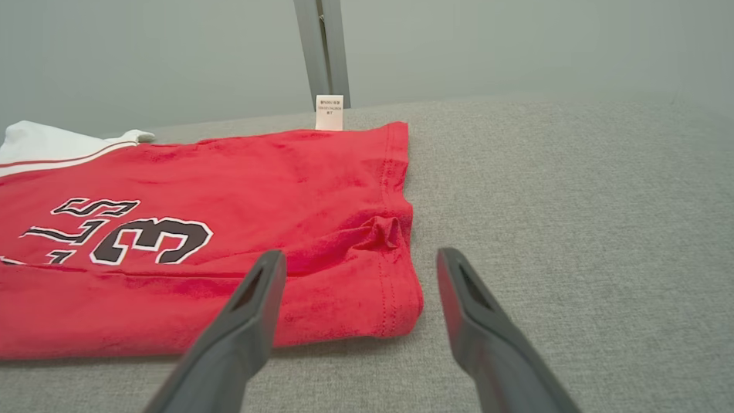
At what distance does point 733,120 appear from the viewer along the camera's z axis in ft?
1.195

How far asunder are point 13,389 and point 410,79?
69.4 centimetres

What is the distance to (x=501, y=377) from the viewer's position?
70mm

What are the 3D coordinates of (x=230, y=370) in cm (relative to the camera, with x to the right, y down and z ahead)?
(-2.6, 3.1, 6.9)

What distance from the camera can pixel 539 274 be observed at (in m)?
0.217

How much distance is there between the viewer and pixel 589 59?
0.703 metres

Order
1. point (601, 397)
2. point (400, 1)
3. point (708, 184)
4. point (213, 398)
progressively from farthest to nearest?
point (400, 1), point (708, 184), point (601, 397), point (213, 398)

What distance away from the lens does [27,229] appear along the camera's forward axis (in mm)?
278

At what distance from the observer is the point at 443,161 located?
321 mm

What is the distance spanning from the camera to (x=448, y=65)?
712 millimetres

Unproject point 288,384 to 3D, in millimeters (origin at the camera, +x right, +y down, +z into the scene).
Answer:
(-38, 85, 176)

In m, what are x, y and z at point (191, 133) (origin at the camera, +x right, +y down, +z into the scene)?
(-0.203, -0.084, 0.434)

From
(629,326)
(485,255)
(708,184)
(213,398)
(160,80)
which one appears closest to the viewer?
(213,398)

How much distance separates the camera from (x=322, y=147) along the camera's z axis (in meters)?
0.326

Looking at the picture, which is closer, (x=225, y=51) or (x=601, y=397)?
(x=601, y=397)

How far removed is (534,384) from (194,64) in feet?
2.586

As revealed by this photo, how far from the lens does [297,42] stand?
2.264 ft

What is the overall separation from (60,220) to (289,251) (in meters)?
0.207

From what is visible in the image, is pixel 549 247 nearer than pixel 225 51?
Yes

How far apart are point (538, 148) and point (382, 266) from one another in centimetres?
20.2

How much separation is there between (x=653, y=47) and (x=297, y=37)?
0.621 m

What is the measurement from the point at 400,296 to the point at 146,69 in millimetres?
749

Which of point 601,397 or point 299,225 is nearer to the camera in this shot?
point 601,397
